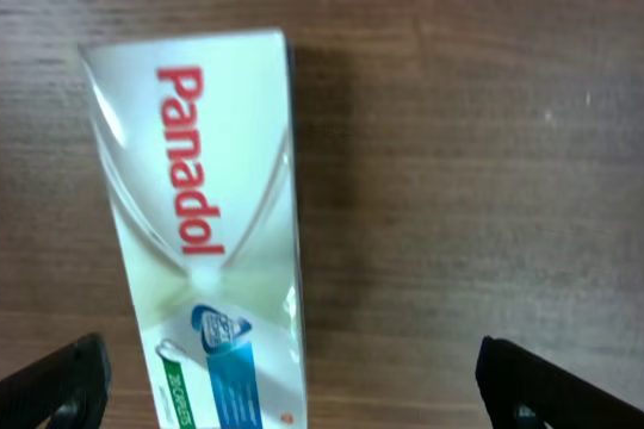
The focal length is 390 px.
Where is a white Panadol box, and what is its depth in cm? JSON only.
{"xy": [191, 100], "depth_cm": 9.4}
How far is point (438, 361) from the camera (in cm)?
14.6
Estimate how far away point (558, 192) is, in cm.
12.3
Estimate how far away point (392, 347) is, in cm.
14.5
